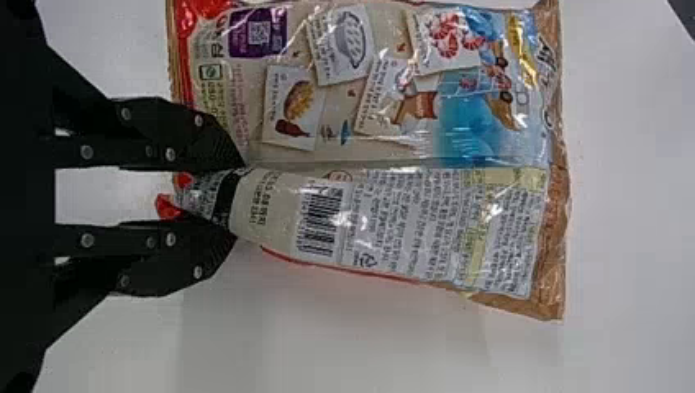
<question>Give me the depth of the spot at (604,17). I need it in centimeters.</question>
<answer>roughly 35.4 cm</answer>
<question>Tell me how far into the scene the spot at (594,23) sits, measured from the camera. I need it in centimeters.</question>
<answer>roughly 34.9 cm</answer>
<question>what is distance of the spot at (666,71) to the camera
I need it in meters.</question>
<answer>roughly 0.340 m</answer>
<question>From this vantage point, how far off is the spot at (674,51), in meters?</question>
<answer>roughly 0.352 m</answer>
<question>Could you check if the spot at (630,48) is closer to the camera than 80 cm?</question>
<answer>yes</answer>
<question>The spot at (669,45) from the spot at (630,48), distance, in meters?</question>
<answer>roughly 0.048 m</answer>
